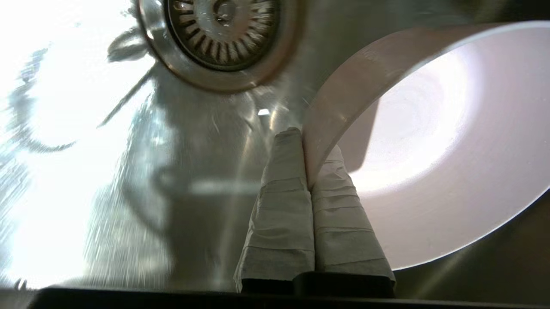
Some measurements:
Distance of pixel 297,114 from the lens? I need it in cm. Leave out the unit. 28.8
How far is pixel 194,44 from me, looking through this camera? I need it in cm. Leave out the unit. 24.2
Next, the distance between pixel 199,65 and pixel 374,31. I need it in cm. Leave out the unit. 17.2
the depth at pixel 374,31? I need it in cm. Leave out the unit. 27.1
the camera and pixel 299,100 less than 60 cm apart? Yes.
Estimate the distance that separates pixel 476,17 and pixel 299,100. I need it in cm. Leave out the unit. 18.6
camera to pixel 246,46 distance pls
I need it in cm. Leave out the unit. 25.3
